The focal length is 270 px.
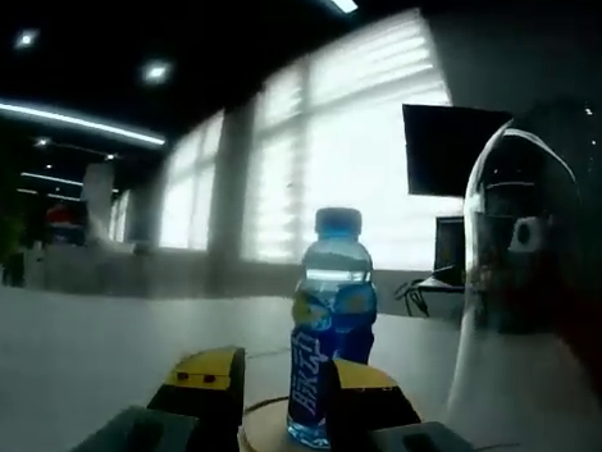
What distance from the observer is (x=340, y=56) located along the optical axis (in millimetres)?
1923

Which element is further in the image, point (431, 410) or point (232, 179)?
point (232, 179)

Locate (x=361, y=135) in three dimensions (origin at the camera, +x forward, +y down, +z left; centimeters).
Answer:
(169.1, -60.0, -40.1)

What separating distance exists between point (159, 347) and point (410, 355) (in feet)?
1.61

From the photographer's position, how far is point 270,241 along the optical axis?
2099 millimetres

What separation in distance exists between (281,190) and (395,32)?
1.56 m

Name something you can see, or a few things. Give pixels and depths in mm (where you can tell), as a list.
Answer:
- blue Mizone bottle [329,324]: 189 mm
- white table [45,375]
- dark monitor [448,150]: 884 mm
- clear glass dome cover [532,260]

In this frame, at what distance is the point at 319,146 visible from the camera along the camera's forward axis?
6.326ft

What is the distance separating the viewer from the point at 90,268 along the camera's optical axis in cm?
76.4

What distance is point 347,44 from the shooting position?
188.3cm

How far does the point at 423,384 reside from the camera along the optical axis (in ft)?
1.07

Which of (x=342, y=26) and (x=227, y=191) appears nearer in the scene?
(x=342, y=26)

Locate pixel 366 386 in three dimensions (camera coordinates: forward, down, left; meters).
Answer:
(0.091, 0.062, -0.026)

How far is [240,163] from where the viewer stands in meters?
2.58

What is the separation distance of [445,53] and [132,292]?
2.11 m

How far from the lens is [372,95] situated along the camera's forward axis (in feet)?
5.48

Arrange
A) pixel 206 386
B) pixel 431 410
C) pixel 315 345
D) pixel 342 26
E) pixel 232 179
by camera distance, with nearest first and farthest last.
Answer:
pixel 206 386, pixel 315 345, pixel 431 410, pixel 342 26, pixel 232 179

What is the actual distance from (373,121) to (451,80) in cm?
59.6
